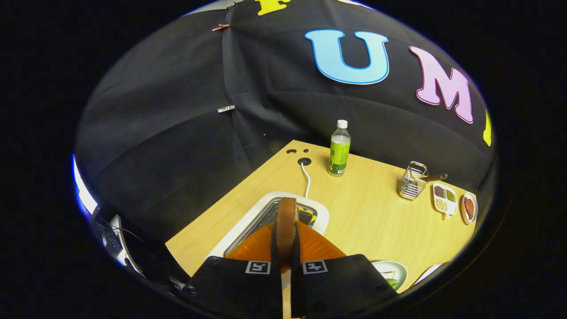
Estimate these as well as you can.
### What's the camera's distance to the spot at pixel (327, 160)? (in inches) Answer in a sentence.
The spot at pixel (327, 160) sits about 22.5 inches away.

### How far does the spot at pixel (340, 128) lie from the point of view of this shot? (in inches) Answer in a sentence.
It's roughly 15.7 inches from the lens.

### how far is the spot at pixel (384, 134) from the spot at pixel (340, 128) in real life
(in inches) Tell me briefly.
approx 10.3 inches

### Of the spot at pixel (171, 199) and the spot at pixel (210, 107), which is a longer way from the camera? Answer in a sentence.
That would be the spot at pixel (210, 107).

### how far apart the spot at pixel (327, 160) and the spot at pixel (171, 199)
(in inches) Tell me briefly.
approx 30.3 inches

### What's the camera's distance to the spot at pixel (338, 262)? (in inches) Answer in a sentence.
I'd say 2.5 inches.

### Is the spot at pixel (263, 66) nearer the camera than the spot at pixel (384, 134), or is it the reverse? Answer in a sentence.
The spot at pixel (384, 134) is closer.

